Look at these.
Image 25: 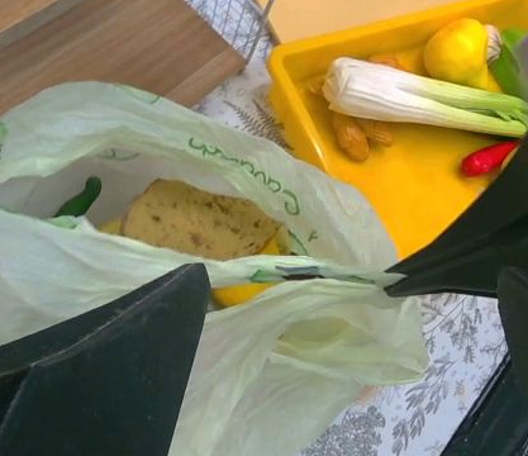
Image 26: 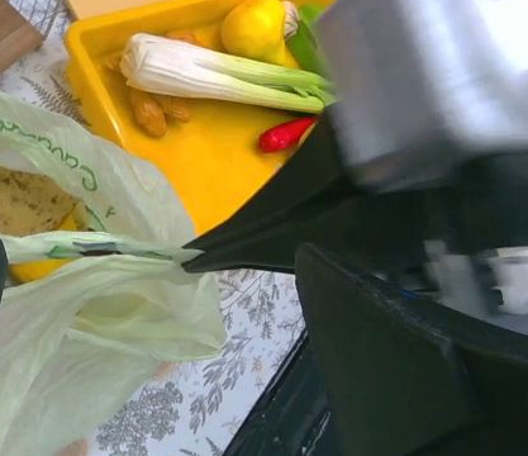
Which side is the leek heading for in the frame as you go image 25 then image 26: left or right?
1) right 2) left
2

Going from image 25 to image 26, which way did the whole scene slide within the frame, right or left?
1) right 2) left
2

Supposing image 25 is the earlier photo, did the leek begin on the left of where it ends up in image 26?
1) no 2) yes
1

